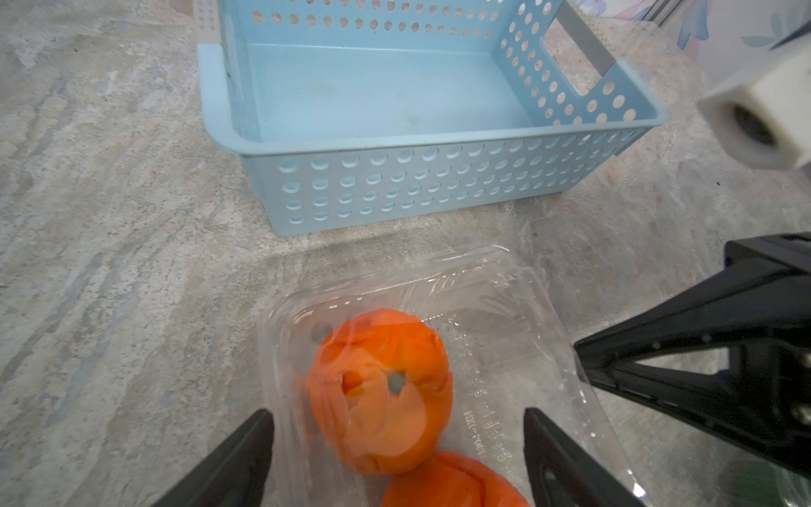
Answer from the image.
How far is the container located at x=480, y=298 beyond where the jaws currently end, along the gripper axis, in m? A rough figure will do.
0.11 meters more.
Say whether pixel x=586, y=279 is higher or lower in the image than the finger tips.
Pixel x=586, y=279 is higher in the image.
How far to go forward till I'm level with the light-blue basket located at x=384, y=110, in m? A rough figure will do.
That'd be 0.23 meters.
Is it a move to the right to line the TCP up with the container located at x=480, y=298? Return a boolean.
true
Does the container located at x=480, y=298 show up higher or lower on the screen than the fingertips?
The container located at x=480, y=298 is higher in the photo.
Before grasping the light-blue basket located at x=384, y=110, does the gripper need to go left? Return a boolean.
true
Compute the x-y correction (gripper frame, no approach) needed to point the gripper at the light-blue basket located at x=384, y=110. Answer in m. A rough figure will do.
Move 0.01 meters left and 0.08 meters up.
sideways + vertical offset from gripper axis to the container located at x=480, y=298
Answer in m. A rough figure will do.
Move the gripper 0.06 meters right and 0.03 meters down.
